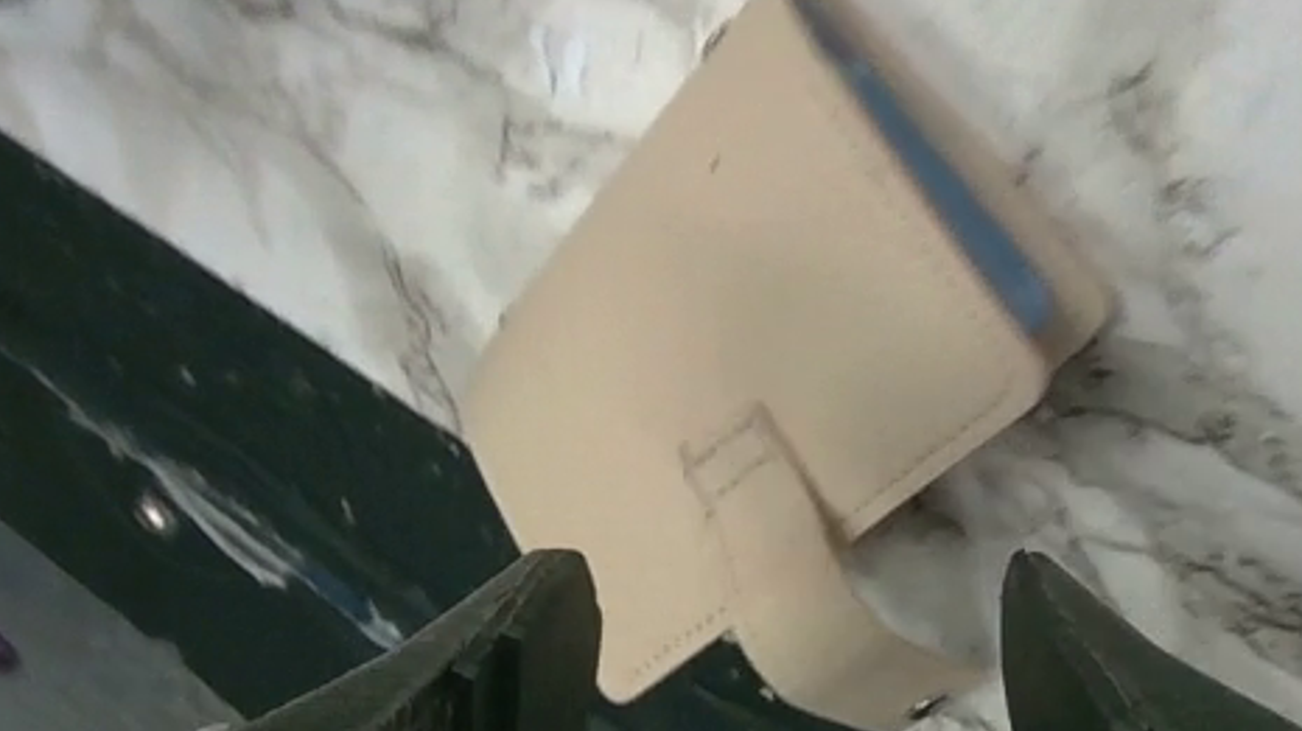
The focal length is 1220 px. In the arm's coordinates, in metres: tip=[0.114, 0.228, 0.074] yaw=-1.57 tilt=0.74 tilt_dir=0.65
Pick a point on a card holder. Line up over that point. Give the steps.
Card holder: pixel (757, 359)
Going straight down, the gripper lands at: (917, 490)
Error right in the picture ≈ -0.031 m
Error up in the picture ≈ 0.015 m
Picture right, in the arm's axes = (cos(yaw), sin(yaw)) = (cos(-1.57), sin(-1.57)) = (0.001, -1.000)
Picture up, in the arm's axes = (-sin(yaw), cos(yaw)) = (1.000, 0.001)
Move = error right · picture right + error up · picture up = -0.031 · (0.001, -1.000) + 0.015 · (1.000, 0.001) = (0.015, 0.031) m
Target = tip + move = (0.114, 0.228) + (0.015, 0.031) = (0.129, 0.259) m
Length of the move = √(0.015² + 0.031²) = 0.034 m
Lined up already (within 0.02 m)? 0.034 ≥ 0.02, so no
